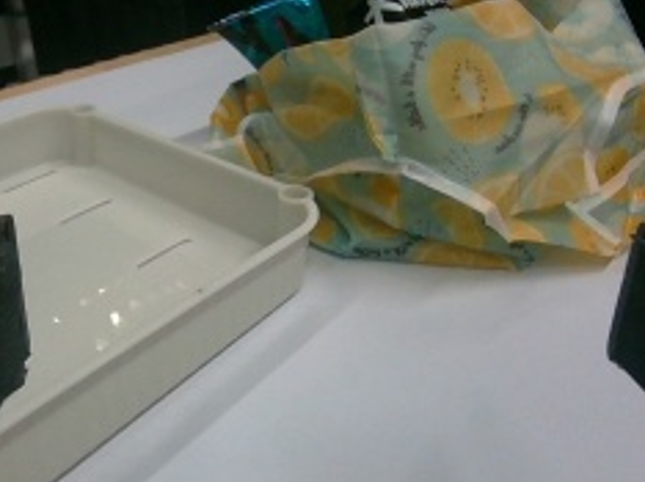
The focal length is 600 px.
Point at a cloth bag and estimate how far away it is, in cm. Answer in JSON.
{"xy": [492, 125], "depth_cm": 26.3}
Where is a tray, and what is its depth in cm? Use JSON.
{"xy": [271, 207], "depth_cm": 28.8}
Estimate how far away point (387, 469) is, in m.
0.198
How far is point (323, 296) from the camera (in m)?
0.278
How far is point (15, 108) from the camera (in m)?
0.469
